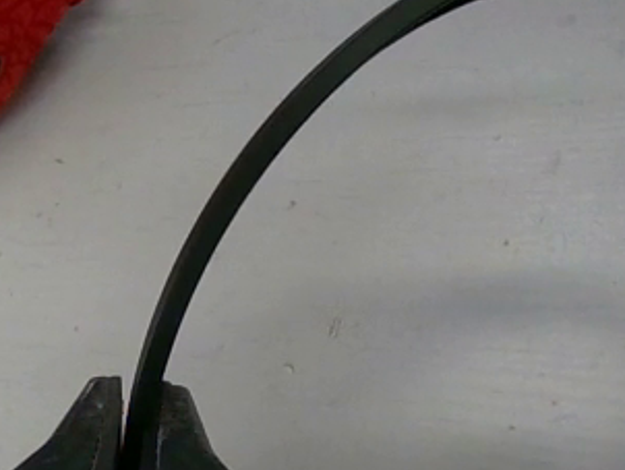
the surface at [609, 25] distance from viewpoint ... 10.9 inches.
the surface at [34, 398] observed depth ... 11.0 inches.
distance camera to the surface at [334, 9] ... 11.8 inches.
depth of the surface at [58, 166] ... 12.1 inches.
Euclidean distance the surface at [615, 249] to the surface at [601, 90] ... 2.0 inches.
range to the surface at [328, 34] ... 11.7 inches.
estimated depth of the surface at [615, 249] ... 10.1 inches.
